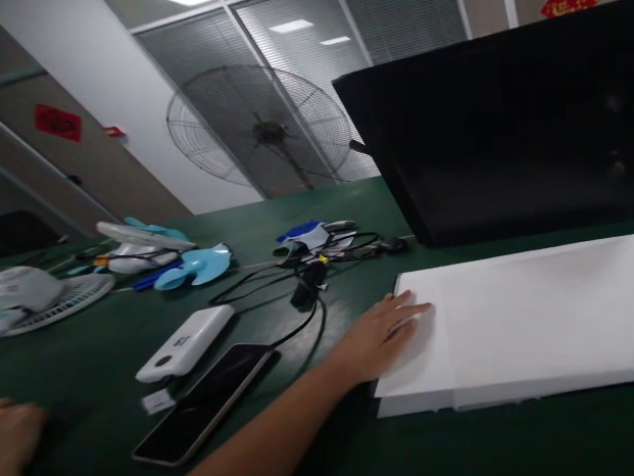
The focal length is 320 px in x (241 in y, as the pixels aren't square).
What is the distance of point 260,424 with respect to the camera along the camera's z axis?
0.380 m

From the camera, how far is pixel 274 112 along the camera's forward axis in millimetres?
1748

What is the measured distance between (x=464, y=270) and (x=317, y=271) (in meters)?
0.318

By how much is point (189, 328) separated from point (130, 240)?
0.603m

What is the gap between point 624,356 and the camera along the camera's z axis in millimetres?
245

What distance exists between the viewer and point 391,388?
1.211 ft

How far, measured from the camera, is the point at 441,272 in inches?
20.21

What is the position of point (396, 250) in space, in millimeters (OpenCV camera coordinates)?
(159, 38, 663)

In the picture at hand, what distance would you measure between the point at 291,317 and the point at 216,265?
0.399 m

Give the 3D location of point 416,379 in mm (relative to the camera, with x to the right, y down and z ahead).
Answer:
(108, 208, 362)

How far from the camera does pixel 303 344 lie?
537mm

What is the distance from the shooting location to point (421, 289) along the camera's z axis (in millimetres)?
502

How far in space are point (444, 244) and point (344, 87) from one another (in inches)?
15.59

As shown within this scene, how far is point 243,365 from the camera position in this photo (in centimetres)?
53.5

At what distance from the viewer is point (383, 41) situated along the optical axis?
97.45 inches

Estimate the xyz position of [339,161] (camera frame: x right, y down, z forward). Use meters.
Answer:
(0.227, -1.060, 3.419)

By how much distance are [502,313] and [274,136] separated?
179.9 centimetres
